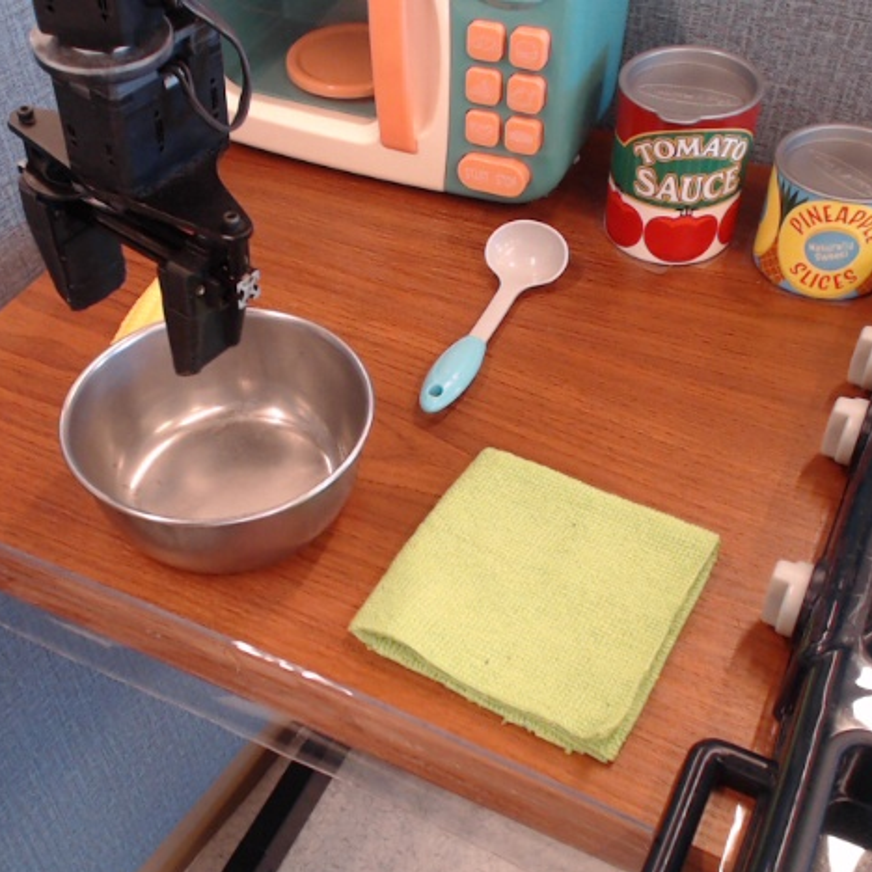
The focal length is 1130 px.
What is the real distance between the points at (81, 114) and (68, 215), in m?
0.056
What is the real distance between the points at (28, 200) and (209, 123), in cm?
7.0
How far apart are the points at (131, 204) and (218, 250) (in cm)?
3.0
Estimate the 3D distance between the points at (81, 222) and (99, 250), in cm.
1.6
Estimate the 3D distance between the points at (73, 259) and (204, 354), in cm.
5.9
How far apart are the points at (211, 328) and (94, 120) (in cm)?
8.0
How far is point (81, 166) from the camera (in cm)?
35.3
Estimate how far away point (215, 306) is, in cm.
36.6
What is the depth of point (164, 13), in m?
0.319
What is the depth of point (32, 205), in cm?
38.0
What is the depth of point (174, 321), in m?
0.367
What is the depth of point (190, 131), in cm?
35.5
